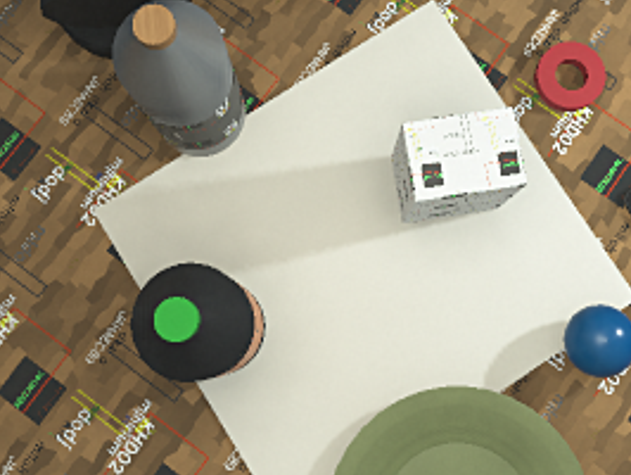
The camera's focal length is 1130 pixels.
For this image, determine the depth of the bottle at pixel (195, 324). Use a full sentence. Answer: The camera is separated from the bottle at pixel (195, 324) by 77.9 centimetres.
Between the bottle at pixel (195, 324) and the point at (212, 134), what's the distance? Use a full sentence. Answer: The actual distance between the bottle at pixel (195, 324) and the point at (212, 134) is close to 27.8 centimetres.
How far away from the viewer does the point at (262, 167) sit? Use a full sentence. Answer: The distance from the camera to the point at (262, 167) is 110.3 centimetres.
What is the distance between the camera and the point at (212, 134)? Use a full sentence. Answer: From where the picture was taken, the point at (212, 134) is about 101.3 centimetres away.
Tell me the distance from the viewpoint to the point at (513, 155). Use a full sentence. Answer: The distance between the lens and the point at (513, 155) is 92.9 centimetres.
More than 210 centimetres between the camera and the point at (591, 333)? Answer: No
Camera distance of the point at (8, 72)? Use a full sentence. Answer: The point at (8, 72) appears at a camera distance of 111.7 centimetres.
